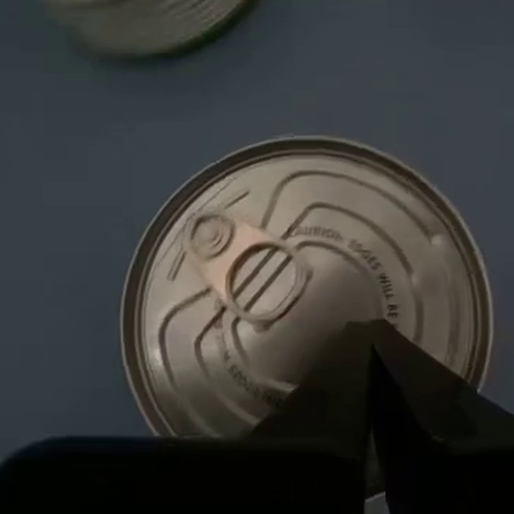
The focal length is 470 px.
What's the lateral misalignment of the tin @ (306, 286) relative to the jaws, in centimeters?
left: 1.4 cm

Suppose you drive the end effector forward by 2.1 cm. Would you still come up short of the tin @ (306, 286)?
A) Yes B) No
B)

